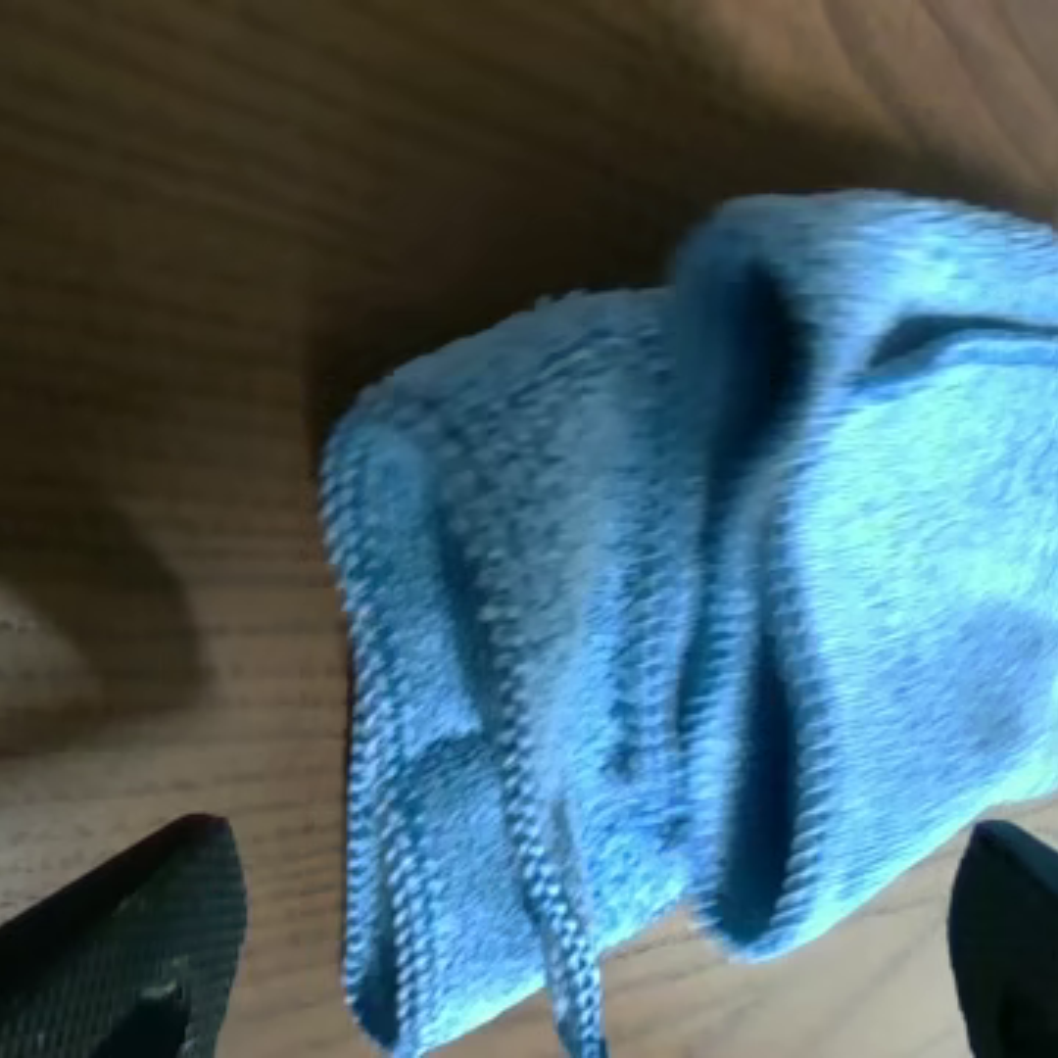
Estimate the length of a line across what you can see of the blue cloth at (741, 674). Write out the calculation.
Real span ≈ 10.3 cm
Edges: (721, 208), (754, 957)
Span in the image = √((754 - 721)² + (957 - 208)²) = 750 px
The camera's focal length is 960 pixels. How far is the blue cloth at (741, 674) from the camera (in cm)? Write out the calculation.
Depth = focal length · real span / span in the image = 960 · 10.3 / 750 = 13.2 cm
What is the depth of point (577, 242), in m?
0.13
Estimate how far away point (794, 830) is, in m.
0.14
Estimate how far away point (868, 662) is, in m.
0.14
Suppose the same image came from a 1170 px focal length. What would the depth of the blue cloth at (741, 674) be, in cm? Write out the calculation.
Depth = focal length · real span / span in the image = 1170 · 10.3 / 750 = 16.1 cm
